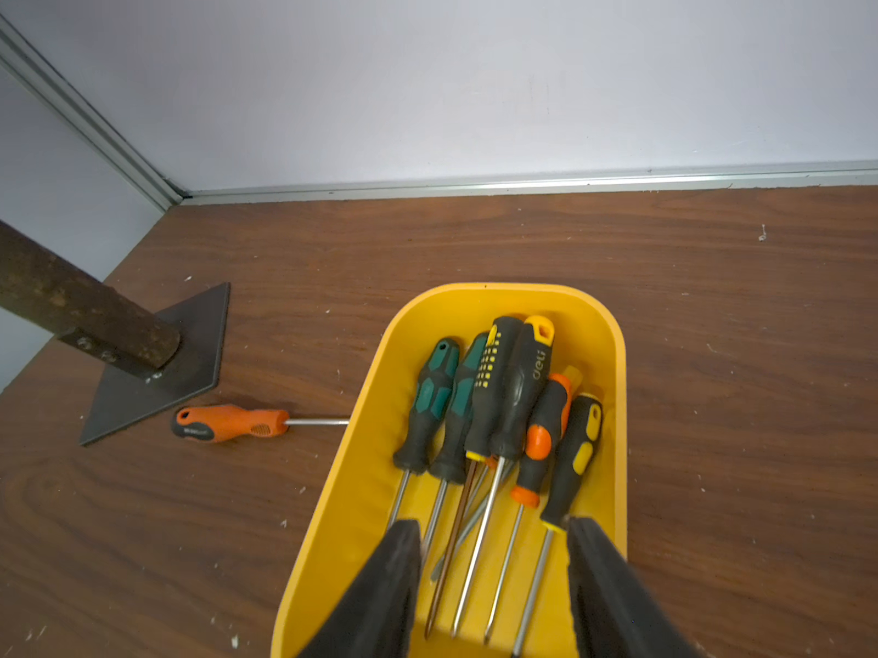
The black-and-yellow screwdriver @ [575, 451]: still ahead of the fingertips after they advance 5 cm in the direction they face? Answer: yes
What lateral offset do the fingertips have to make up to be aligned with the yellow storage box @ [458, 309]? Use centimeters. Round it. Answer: left by 2 cm
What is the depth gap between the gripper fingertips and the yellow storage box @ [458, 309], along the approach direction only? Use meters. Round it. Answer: 0.20 m
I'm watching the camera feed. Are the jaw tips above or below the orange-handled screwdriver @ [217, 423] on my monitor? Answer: below
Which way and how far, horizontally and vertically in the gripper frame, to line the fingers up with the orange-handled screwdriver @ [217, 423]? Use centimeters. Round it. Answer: left by 23 cm, then down by 12 cm
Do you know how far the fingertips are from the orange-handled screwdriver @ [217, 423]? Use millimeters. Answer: 319 mm
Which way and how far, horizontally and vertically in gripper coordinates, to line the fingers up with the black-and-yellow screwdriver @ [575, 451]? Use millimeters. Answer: right by 57 mm, then down by 83 mm
